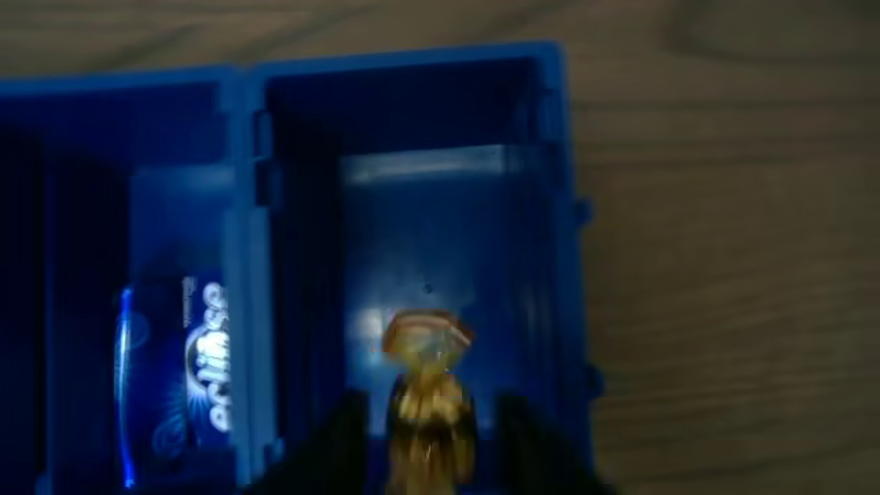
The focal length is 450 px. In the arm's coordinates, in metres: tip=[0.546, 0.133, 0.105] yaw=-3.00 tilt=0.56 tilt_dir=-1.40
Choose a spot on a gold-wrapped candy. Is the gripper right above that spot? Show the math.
Gold-wrapped candy: at (426, 360)
Going straight down, the gripper lands at: (439, 390)
Offset right in the image: about -0.003 m
Offset up in the image: about 0.008 m
Image right, in the arm's axes = (cos(yaw), sin(yaw)) = (cos(-3.00), sin(-3.00)) = (-0.990, -0.141)
Image up, in the arm's axes = (-sin(yaw), cos(yaw)) = (0.141, -0.990)
Move = offset right * image right + offset up * image up = -0.003 * (-0.990, -0.141) + 0.008 * (0.141, -0.990) = (0.004, -0.007) m
Goal = tip + move = (0.546, 0.133) + (0.004, -0.007) = (0.550, 0.126) m
Length of the move = sqrt(0.004^2 + (-0.007)^2) = 0.008 m
Lined up (within 0.02 m)? 0.008 < 0.02, so yes
